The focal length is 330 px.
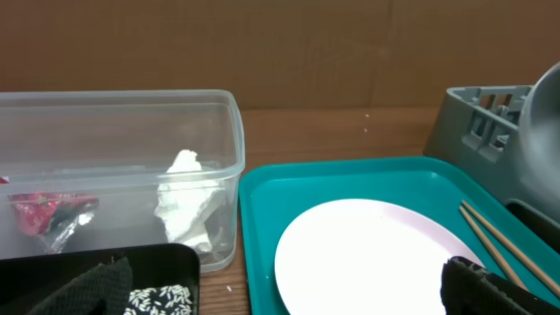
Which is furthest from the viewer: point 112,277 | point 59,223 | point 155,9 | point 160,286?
point 155,9

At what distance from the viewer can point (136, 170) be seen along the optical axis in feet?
1.366

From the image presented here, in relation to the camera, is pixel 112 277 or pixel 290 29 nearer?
pixel 112 277

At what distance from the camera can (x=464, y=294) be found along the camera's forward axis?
8.3 centimetres

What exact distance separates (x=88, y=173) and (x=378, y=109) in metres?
0.514

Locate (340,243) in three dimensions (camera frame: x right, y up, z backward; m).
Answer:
(0.058, -0.082, -0.311)

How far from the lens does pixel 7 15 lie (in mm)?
490

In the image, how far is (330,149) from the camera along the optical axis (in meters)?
0.502

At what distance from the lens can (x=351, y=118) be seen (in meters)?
0.607

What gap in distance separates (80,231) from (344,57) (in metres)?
0.501

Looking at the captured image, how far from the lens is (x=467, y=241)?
340 millimetres

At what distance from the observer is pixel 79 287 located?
7.4 cm

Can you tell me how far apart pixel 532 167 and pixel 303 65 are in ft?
1.255

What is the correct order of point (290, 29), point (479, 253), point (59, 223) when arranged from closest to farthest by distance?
point (59, 223) → point (479, 253) → point (290, 29)

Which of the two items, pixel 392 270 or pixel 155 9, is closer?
pixel 392 270

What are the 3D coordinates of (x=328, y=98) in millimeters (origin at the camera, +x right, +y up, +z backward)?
(95, 115, -634)

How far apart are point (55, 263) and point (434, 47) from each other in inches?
25.99

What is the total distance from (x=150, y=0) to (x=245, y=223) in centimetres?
39.0

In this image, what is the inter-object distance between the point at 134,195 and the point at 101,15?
0.398 metres

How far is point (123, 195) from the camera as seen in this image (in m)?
0.243

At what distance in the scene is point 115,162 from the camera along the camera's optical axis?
1.364 feet

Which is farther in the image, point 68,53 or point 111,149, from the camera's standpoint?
point 68,53

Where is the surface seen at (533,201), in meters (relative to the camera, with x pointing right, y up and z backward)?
(0.276, -0.047, -0.344)
